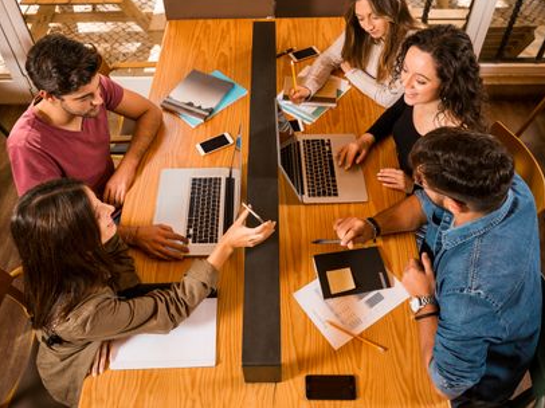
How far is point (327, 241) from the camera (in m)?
1.607
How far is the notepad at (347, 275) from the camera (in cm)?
153.1
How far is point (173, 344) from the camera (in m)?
1.392
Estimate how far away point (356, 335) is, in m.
1.399
